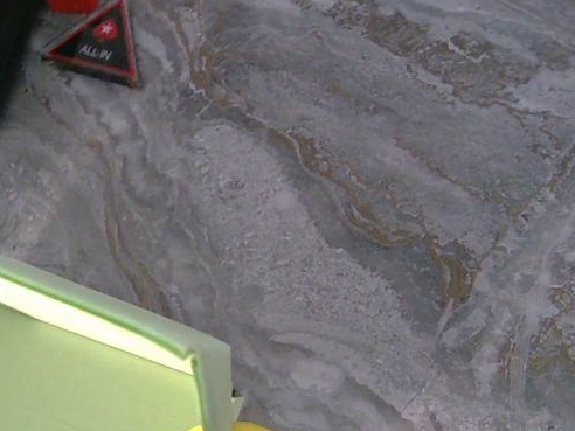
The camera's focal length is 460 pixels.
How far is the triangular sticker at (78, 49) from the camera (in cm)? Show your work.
Real size ≈ 5.5 cm
Edge pixels: (43, 54), (132, 42)
Size in the image = √((132 - 43)² + (54 - 42)²) = 90 px
Depth = focal length × real size / size in the image = 460 × 5.5 / 90 = 28.1 cm
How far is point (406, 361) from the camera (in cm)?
21.7
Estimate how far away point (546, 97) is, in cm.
24.7
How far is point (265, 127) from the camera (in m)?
0.257
